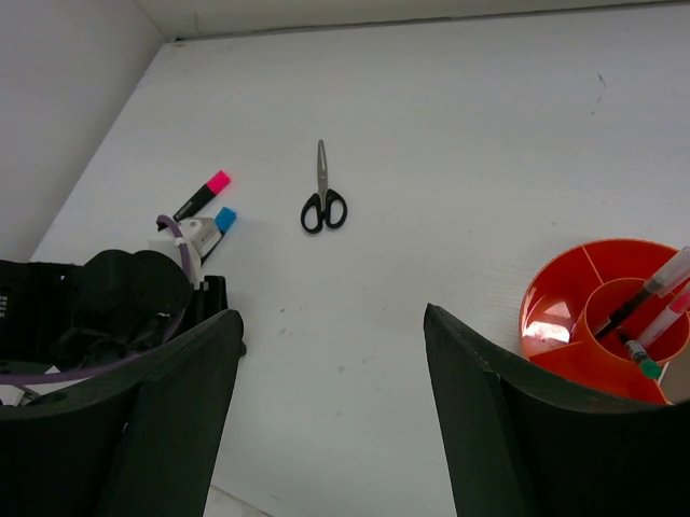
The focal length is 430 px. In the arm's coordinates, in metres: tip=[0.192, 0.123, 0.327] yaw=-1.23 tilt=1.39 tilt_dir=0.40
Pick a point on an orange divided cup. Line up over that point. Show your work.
Orange divided cup: at (588, 280)
Where the gripper would land: (451, 428)
Error right in the image ≈ 0.134 m
Error up in the image ≈ 0.097 m
Image right, in the arm's axes = (cos(yaw), sin(yaw)) = (cos(-1.23), sin(-1.23)) = (0.334, -0.942)
Image up, in the arm's axes = (-sin(yaw), cos(yaw)) = (0.942, 0.334)
Move = error right · image right + error up · image up = 0.134 · (0.334, -0.942) + 0.097 · (0.942, 0.334) = (0.136, -0.094) m
New position = tip + move = (0.192, 0.123) + (0.136, -0.094) = (0.328, 0.029) m
Length of the move = √(0.136² + (-0.094)²) = 0.165 m
Lined up to begin with (within 0.02 m)? 0.165 ≥ 0.02, so no
